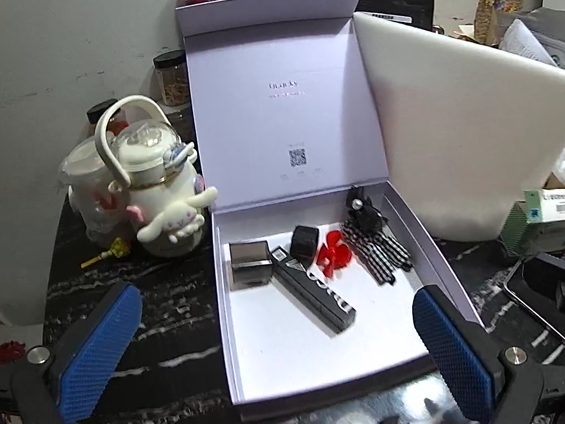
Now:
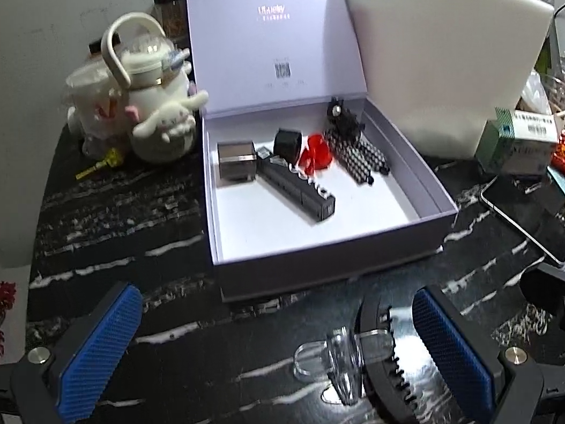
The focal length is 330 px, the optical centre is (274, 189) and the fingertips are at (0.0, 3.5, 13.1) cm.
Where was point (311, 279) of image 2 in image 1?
[331, 397]
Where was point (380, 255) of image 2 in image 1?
[402, 370]
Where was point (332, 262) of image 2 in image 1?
[353, 387]
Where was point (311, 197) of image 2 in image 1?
[330, 310]
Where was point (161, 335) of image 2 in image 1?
out of view
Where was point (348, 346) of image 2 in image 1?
out of view
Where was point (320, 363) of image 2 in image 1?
out of view
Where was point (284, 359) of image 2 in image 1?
out of view
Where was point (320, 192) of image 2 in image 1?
[341, 304]
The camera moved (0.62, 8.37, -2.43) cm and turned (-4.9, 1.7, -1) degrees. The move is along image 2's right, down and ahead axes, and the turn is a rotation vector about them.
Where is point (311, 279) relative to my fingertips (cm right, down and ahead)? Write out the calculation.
In image 1: (331, 397)
Lens distortion: too large to triangulate
Depth ~ 28.4 cm
Right of the camera ~ 3.3 cm
Down from the camera ~ 7.9 cm
Offset = (right, down, depth) - fingertips = (3.3, 7.9, 28.4) - (0.0, 3.5, 13.1) = (3.3, 4.4, 15.3) cm
If I closed now, would that point be between the fingertips? no
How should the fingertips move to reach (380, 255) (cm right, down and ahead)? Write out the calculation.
In image 1: (402, 370)
Lens distortion: too large to triangulate
Depth ~ 28.4 cm
Right of the camera ~ 9.7 cm
Down from the camera ~ 6.0 cm
Offset = (right, down, depth) - fingertips = (9.7, 6.0, 28.4) - (0.0, 3.5, 13.1) = (9.7, 2.5, 15.3) cm
If I closed now, would that point be between the fingertips? no
